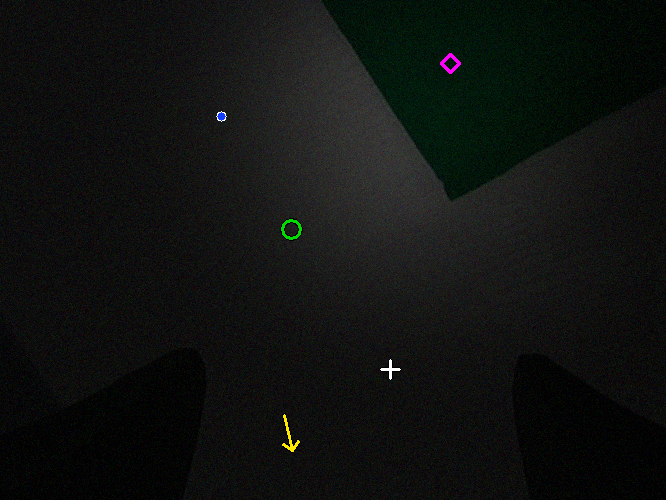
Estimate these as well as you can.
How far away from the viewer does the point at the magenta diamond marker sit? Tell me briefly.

Its depth is about 21 cm.

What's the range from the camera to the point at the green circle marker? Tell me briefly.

Roughly 26 cm from the viewpoint.

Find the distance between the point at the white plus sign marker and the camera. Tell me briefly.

That's 26 cm.

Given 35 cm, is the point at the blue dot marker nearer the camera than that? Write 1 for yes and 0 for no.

1

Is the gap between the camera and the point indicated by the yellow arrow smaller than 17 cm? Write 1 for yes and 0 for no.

0

